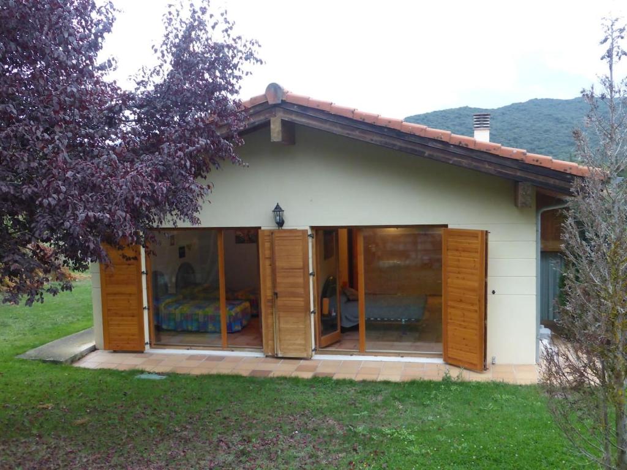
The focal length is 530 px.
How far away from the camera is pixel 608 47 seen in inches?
154

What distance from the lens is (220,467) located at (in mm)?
5156

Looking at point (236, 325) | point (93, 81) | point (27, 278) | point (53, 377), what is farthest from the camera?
point (236, 325)

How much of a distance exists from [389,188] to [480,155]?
5.18 ft

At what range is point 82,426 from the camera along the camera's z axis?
20.6 ft

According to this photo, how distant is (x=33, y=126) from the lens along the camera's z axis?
4496mm

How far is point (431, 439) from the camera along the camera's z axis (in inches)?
216

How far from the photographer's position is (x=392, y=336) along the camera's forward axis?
354 inches

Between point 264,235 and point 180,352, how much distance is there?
2.69 m

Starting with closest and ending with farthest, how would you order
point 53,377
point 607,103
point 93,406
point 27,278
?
point 607,103
point 27,278
point 93,406
point 53,377

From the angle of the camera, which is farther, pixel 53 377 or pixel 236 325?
pixel 236 325

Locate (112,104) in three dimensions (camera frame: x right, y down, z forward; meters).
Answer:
(-2.18, -1.42, 5.72)

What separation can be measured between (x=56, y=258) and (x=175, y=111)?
2.04m

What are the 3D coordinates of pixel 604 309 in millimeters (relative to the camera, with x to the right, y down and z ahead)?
(1966, 502, 3547)

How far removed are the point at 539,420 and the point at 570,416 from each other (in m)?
1.31

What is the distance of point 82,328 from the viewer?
11.5 meters

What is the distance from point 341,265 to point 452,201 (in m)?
2.21

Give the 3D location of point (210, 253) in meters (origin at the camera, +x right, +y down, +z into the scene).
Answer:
(-1.84, 0.32, 9.40)

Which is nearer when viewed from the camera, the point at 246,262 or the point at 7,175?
the point at 7,175

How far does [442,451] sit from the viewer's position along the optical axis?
521cm

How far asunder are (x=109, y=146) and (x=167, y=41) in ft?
4.80

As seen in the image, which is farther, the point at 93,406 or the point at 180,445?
the point at 93,406

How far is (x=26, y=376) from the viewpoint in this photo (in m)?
8.25
